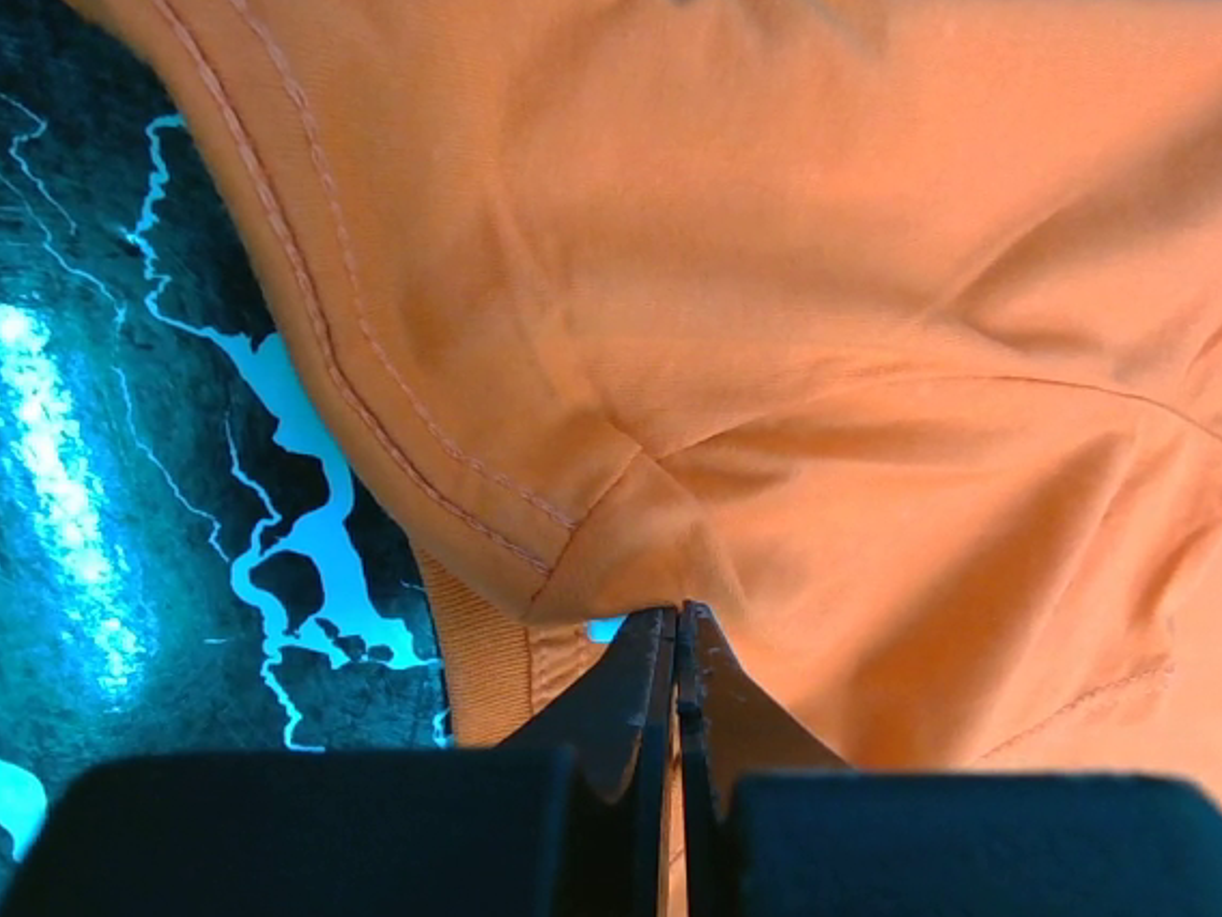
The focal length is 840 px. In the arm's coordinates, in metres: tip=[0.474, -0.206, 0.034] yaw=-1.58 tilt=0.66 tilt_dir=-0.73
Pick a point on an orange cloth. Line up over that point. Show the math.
Orange cloth: pixel (924, 332)
Where the gripper would land: (640, 582)
Offset right in the picture ≈ 0.060 m
Offset up in the picture ≈ 0.046 m
Picture right, in the arm's axes = (cos(yaw), sin(yaw)) = (cos(-1.58), sin(-1.58)) = (-0.009, -1.000)
Picture up, in the arm's axes = (-sin(yaw), cos(yaw)) = (1.000, -0.009)
Move = offset right × picture right + offset up × picture up = 0.060 × (-0.009, -1.000) + 0.046 × (1.000, -0.009) = (0.045, -0.060) m
Goal = tip + move = (0.474, -0.206) + (0.045, -0.060) = (0.519, -0.266) m
Distance to move = √(0.045² + (-0.060)²) = 0.075 m
Already lined up (within 0.02 m)? 0.075 ≥ 0.02, so no
